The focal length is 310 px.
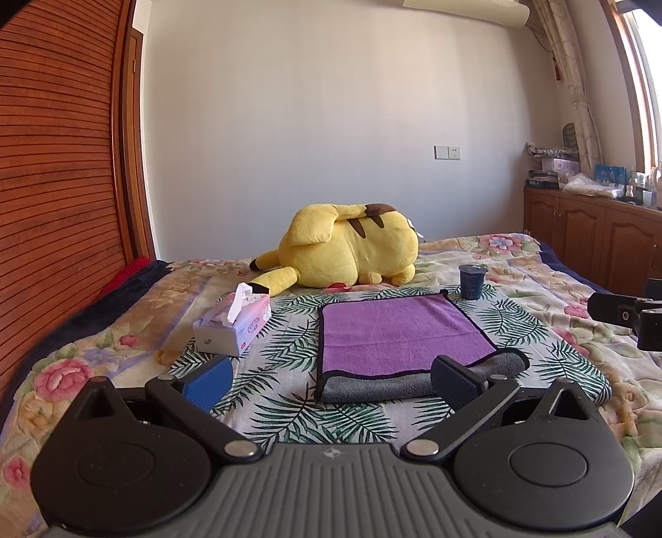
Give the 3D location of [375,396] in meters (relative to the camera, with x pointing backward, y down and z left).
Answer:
(-0.348, 0.130, -0.050)

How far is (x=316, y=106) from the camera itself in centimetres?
150.4

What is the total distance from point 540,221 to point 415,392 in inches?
68.62

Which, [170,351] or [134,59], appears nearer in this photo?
[170,351]

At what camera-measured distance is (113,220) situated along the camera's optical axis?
72.7 cm

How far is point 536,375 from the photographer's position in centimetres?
35.0

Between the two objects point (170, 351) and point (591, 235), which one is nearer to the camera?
point (170, 351)

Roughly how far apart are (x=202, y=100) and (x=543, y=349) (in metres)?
1.94

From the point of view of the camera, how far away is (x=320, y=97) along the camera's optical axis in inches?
58.50

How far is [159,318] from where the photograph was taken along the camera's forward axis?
59.6cm

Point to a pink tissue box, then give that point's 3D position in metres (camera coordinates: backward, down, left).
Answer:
(233,327), at (-0.446, 0.061, 0.151)

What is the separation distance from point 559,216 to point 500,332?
1.38 meters

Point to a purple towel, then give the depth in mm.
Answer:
(393, 331), 508 mm

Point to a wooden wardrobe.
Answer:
(53, 166)

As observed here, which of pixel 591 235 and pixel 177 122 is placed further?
pixel 177 122

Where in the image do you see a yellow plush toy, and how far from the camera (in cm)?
(347, 248), 77.3 cm

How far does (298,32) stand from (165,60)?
863 mm

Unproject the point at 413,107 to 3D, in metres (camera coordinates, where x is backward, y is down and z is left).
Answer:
(-1.508, -1.027, -0.458)

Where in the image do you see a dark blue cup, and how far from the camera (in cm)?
(471, 282), 60.4 cm

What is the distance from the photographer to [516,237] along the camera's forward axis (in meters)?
1.03

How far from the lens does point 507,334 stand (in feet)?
1.54

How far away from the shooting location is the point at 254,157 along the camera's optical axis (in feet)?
5.22
